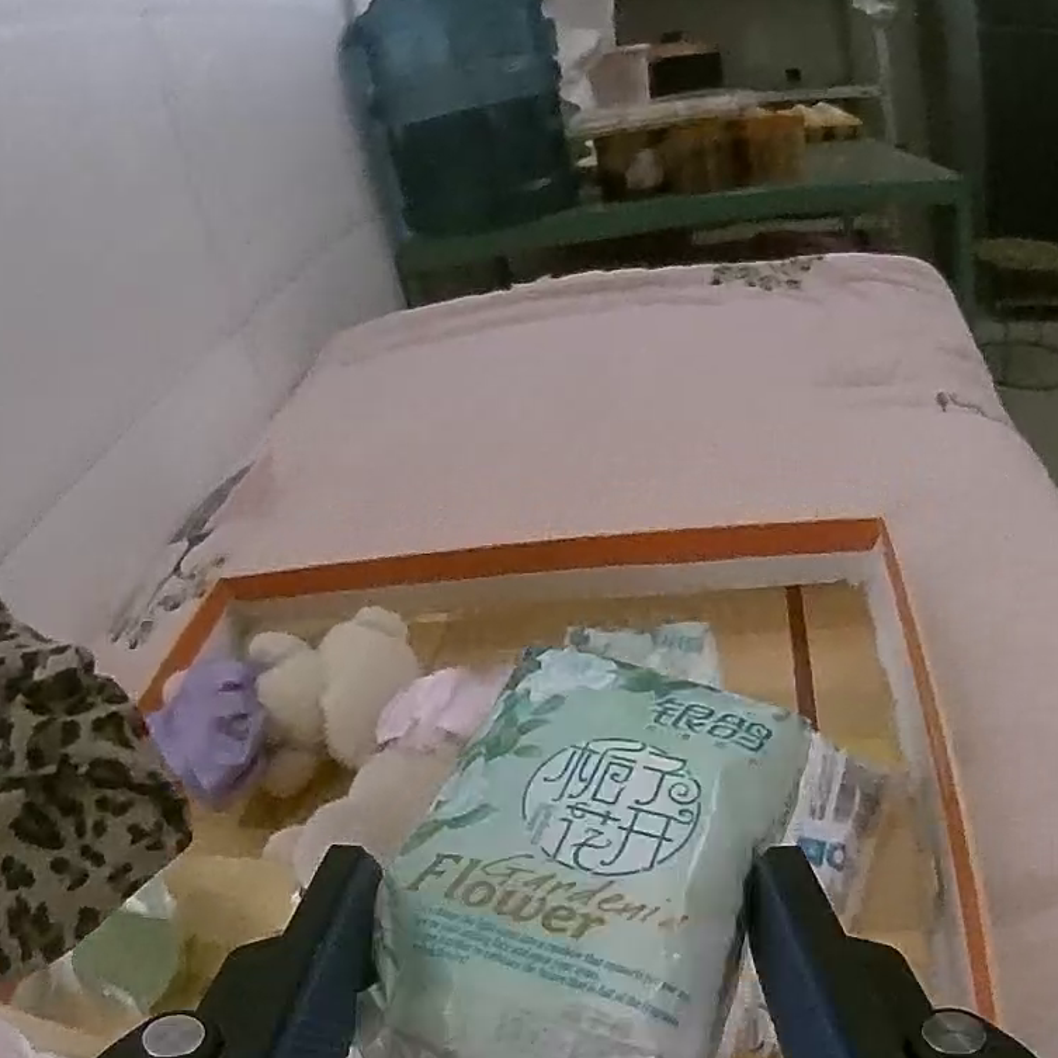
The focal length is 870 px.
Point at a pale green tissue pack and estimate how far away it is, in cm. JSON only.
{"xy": [559, 918], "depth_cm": 10.6}
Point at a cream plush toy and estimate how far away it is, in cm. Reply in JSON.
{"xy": [325, 696], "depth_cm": 29.5}
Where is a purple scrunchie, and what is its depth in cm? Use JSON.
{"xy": [208, 728], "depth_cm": 28.6}
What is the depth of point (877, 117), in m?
1.825
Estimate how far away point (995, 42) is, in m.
1.489
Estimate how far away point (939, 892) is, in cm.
22.3
